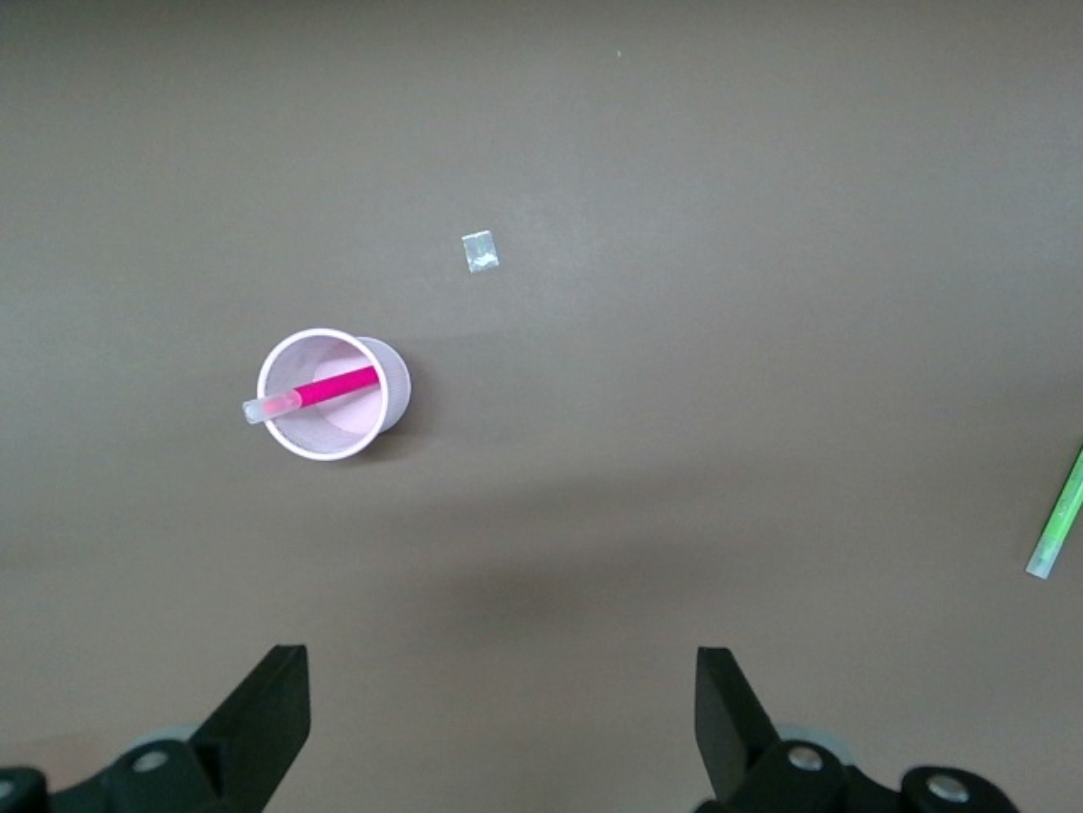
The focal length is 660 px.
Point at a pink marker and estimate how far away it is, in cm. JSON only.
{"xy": [268, 407], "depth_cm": 43.8}
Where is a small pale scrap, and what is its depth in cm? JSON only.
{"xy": [479, 244], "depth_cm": 52.7}
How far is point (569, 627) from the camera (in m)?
0.56
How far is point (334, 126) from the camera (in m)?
0.52
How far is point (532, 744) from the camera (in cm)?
57.5
